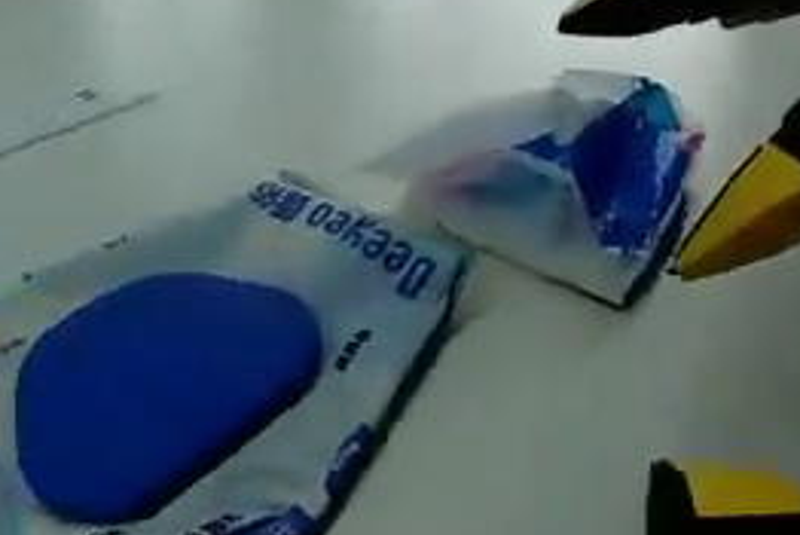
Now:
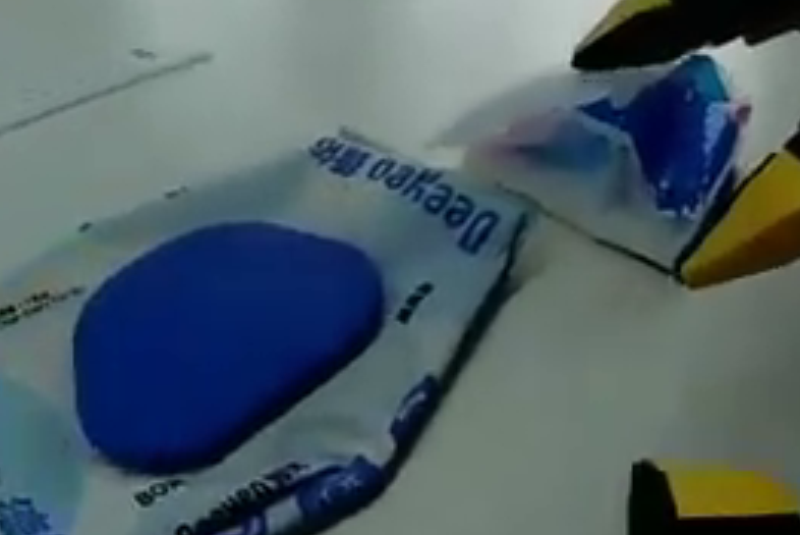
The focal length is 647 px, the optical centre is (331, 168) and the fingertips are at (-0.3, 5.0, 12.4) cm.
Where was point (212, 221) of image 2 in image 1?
[151, 271]
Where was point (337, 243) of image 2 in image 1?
[276, 290]
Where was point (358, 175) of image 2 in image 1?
[298, 221]
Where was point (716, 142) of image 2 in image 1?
[666, 171]
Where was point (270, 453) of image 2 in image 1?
[207, 503]
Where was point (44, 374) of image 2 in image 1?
out of view
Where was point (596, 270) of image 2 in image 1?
[540, 308]
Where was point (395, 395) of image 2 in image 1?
[330, 446]
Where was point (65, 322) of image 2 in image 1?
[7, 373]
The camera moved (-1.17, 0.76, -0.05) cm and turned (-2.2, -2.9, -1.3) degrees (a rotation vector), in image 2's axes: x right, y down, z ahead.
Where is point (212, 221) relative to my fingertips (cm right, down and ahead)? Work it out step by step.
In image 1: (151, 271)
Lens distortion: too large to triangulate
Depth ≈ 23.8 cm
Right of the camera = (x - centre x) * depth / focal length = (212 - 331) * 23.8 / 647 = -4.4 cm
Down from the camera = (y - centre y) * depth / focal length = (221 - 168) * 23.8 / 647 = 1.9 cm
Offset = (right, down, depth) - fingertips = (-4.4, 1.9, 23.8) - (-0.3, 5.0, 12.4) = (-4.1, -3.1, 11.4) cm
Is that point where the fingertips would close? no
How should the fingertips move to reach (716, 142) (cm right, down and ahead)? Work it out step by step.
In image 1: (666, 171)
Lens distortion: too large to triangulate
Depth ≈ 27.4 cm
Right of the camera ≈ 18.7 cm
Down from the camera ≈ -1.3 cm
Offset = (right, down, depth) - fingertips = (18.7, -1.3, 27.4) - (-0.3, 5.0, 12.4) = (19.0, -6.3, 15.0) cm
Is that point where the fingertips would close? no
